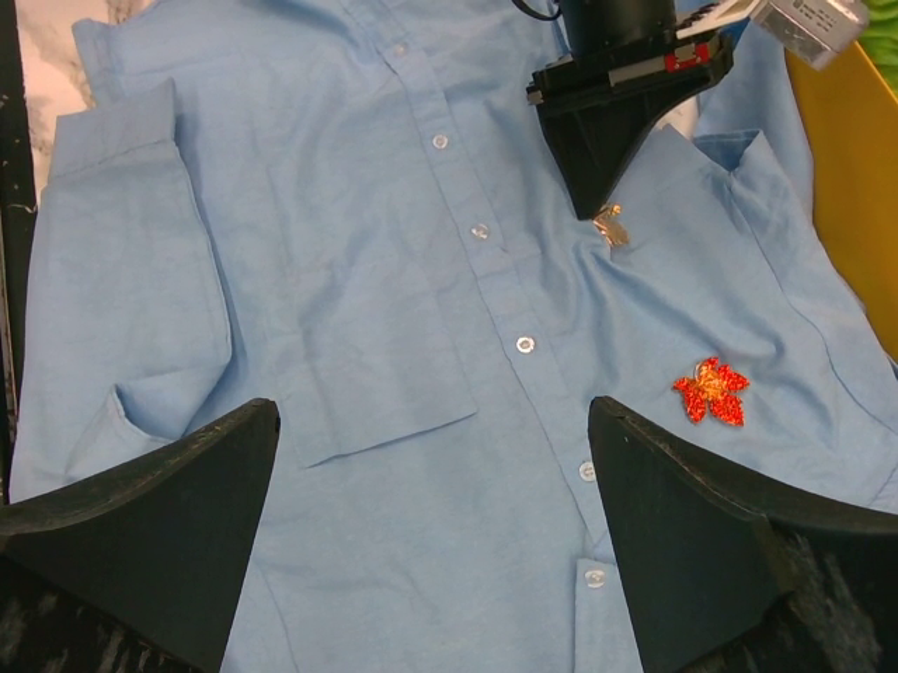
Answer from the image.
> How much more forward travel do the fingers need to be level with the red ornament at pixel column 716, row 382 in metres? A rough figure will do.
Around 0.13 m.
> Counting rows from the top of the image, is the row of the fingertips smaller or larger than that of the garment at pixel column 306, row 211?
Larger.
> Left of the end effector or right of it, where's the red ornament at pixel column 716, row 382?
Right.
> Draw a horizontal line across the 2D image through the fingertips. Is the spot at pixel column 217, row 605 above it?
No.
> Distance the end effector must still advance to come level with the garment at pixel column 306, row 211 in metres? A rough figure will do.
Around 0.24 m.
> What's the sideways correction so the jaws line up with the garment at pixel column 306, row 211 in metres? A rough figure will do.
Left 0.10 m.
